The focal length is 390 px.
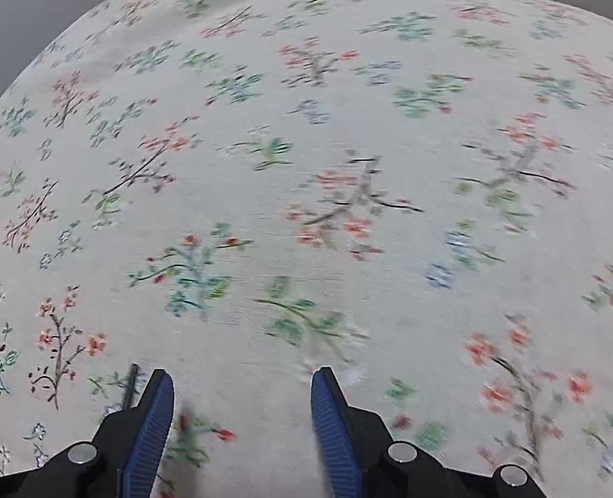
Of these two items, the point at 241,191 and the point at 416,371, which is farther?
the point at 241,191

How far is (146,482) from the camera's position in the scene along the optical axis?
0.069m

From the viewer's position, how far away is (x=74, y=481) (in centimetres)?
5.3

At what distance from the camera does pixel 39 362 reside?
0.148m

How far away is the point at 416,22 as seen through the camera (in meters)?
0.232

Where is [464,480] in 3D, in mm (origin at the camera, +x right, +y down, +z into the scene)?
(38, 50, 71)

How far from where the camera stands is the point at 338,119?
19.1cm

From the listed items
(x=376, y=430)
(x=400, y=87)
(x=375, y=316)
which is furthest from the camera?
(x=400, y=87)

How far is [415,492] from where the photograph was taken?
0.204ft

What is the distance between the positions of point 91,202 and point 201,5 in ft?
0.721

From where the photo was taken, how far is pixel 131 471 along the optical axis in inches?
2.45

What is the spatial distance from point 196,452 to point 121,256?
101 mm

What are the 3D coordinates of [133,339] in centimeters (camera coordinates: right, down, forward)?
(-7.2, 3.8, 14.8)

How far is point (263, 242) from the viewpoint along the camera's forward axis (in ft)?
0.529

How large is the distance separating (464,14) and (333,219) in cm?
20.9

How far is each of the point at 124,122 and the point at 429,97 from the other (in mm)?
191

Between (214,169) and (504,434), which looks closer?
(504,434)

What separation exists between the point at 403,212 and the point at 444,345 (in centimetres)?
5.7

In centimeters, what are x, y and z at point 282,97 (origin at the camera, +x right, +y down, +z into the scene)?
(-1.1, -8.7, 20.9)

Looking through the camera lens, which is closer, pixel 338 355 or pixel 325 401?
pixel 325 401

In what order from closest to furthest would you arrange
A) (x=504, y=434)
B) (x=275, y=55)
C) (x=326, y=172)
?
(x=504, y=434), (x=326, y=172), (x=275, y=55)

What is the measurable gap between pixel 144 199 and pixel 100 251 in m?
0.035

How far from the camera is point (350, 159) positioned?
0.578 ft
